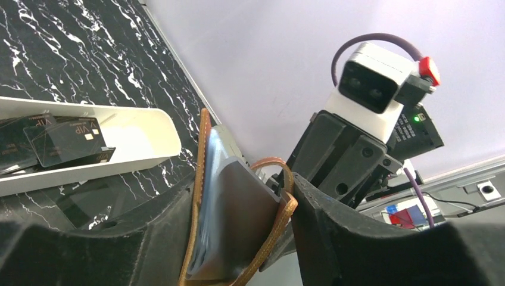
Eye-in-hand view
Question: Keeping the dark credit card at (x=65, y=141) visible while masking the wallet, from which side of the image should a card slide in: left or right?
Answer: right

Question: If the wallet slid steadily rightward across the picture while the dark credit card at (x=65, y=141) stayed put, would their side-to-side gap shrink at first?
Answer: no

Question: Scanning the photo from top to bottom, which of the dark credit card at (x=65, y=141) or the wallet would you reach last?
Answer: the wallet

